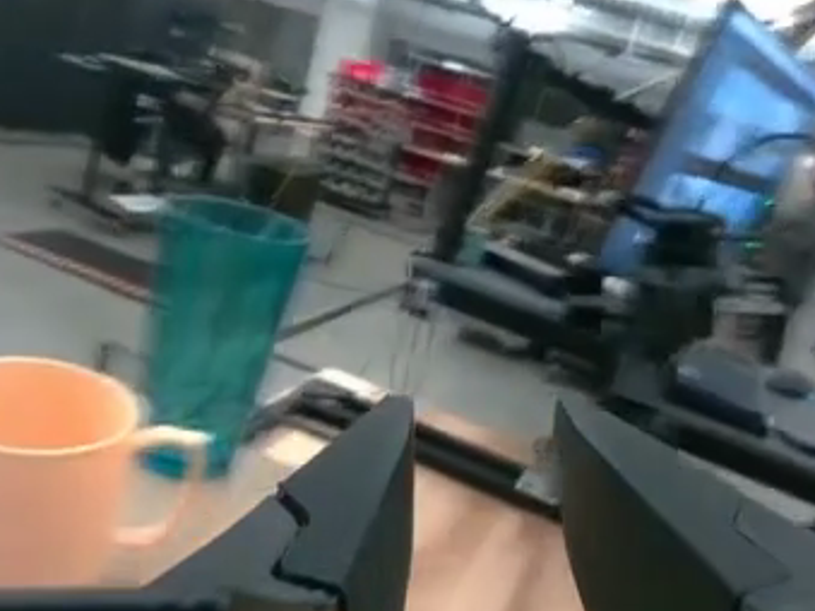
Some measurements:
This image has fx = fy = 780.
need the TCP aimed at the handle at 128,540, camera frame up or down?
down
From the wrist camera view, how far is the teal tumbler at 229,246 from the fingertips in inches? Leave out the unit.
12.9
Give the straight-line distance between the cream-sided mug at 49,410 and the tool tip. (Unit: inches) Leave out the unit.
11.6
How far must you still advance to be level with the handle at 128,540 in inches? Leave out the unit.
7.9
